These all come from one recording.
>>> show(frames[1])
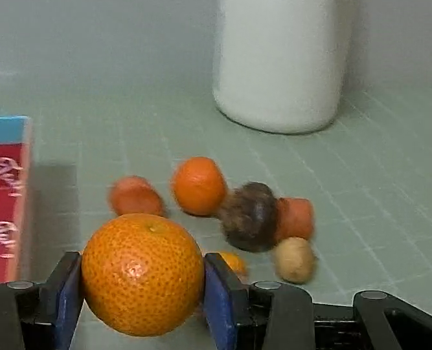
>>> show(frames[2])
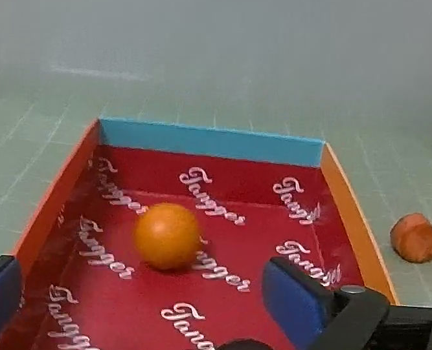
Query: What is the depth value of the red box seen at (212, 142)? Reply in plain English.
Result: The z-distance from the camera to the red box seen at (212, 142) is 33.9 cm.
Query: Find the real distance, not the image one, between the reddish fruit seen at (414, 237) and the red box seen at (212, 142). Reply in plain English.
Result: distance from the reddish fruit seen at (414, 237) to the red box seen at (212, 142) is roughly 15.7 cm
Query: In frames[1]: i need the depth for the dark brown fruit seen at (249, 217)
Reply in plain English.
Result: Looking through the camera, the dark brown fruit seen at (249, 217) is about 29.0 cm away.
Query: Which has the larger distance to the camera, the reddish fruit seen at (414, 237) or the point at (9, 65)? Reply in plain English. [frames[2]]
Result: Between the reddish fruit seen at (414, 237) and the point at (9, 65), the more distant from the lens is the point at (9, 65).
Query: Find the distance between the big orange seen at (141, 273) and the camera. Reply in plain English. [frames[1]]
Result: The camera sees the big orange seen at (141, 273) at a depth of 12.3 cm.
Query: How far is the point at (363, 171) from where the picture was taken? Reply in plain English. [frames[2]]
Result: The camera sees the point at (363, 171) at a depth of 43.4 cm.
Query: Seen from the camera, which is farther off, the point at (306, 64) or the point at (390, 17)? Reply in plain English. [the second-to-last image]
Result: Between the point at (306, 64) and the point at (390, 17), the object deeper in the scene is the point at (390, 17).
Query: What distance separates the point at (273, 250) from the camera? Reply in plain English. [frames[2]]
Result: Along the camera's viewing axis, the point at (273, 250) is 31.4 cm out.
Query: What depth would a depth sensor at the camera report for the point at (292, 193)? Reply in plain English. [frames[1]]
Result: The z-distance from the camera to the point at (292, 193) is 36.7 cm.
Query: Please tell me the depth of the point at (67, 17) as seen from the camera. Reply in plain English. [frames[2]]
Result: Seen from the camera, the point at (67, 17) lies at a depth of 50.1 cm.
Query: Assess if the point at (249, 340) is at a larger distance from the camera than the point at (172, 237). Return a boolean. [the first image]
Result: false
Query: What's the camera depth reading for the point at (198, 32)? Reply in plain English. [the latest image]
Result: Measured from the camera, the point at (198, 32) is 50.6 cm away.
